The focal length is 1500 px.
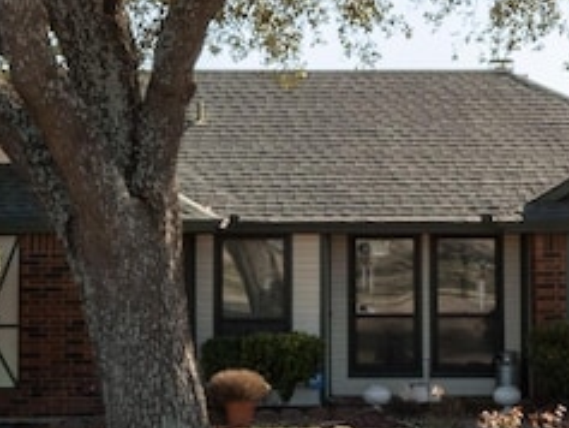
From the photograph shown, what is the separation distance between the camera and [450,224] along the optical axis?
1860 cm

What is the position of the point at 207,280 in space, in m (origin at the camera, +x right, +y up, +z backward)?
(-0.95, -0.82, -18.60)

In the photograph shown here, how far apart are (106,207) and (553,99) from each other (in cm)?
1254

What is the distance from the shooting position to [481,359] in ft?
63.0

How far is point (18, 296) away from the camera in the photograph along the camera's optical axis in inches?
692

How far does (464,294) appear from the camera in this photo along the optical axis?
63.2 feet

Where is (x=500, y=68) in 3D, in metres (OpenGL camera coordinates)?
(3.32, 2.23, -23.29)

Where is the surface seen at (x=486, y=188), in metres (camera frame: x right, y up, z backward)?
(2.57, 0.32, -19.33)

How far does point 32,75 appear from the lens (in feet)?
34.6

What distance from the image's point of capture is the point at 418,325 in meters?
19.2

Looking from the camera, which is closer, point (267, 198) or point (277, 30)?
point (277, 30)

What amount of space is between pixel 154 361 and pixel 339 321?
327 inches

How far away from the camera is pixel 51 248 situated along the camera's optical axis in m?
17.6

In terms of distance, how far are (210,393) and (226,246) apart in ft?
8.58

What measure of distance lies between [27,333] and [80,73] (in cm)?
678

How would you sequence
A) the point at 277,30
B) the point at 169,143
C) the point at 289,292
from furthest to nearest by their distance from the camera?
the point at 289,292, the point at 277,30, the point at 169,143

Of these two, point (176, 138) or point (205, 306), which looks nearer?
point (176, 138)

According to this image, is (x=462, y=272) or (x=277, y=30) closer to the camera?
(x=277, y=30)

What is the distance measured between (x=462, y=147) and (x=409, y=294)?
2.45 meters

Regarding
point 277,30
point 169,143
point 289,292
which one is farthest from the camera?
point 289,292

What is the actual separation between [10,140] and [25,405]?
6.96m

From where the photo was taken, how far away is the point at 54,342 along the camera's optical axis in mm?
17507

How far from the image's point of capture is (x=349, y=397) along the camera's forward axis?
18.9 metres
